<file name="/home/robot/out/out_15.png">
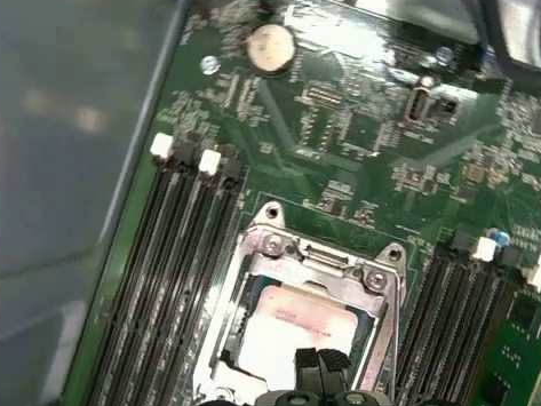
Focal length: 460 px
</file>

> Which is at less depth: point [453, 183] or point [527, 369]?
Point [527, 369].
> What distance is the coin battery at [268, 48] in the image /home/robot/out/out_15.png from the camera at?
7.5 inches.
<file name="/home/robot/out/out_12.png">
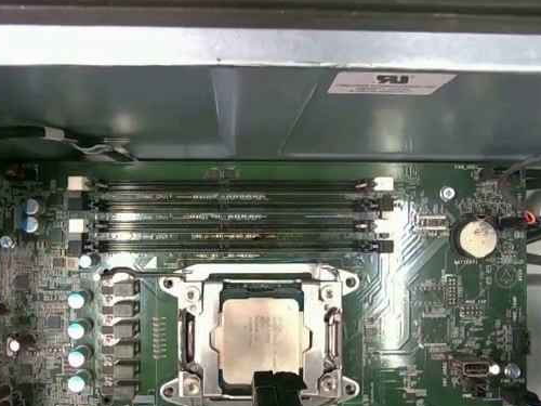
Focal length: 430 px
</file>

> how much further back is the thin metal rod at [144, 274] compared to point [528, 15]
5.3 inches.
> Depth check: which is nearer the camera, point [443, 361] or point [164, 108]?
Point [164, 108].
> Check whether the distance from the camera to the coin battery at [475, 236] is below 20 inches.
Yes.
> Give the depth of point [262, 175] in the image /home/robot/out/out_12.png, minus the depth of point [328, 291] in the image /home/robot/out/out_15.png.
1.3 inches.
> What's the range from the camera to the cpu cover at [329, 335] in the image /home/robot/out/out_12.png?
8.5 inches.
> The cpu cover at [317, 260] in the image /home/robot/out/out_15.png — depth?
7.5 inches.
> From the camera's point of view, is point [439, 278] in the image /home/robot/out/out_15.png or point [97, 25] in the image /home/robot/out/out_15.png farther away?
Point [439, 278] in the image /home/robot/out/out_15.png.
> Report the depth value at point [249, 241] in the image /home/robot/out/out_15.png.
7.7 inches.
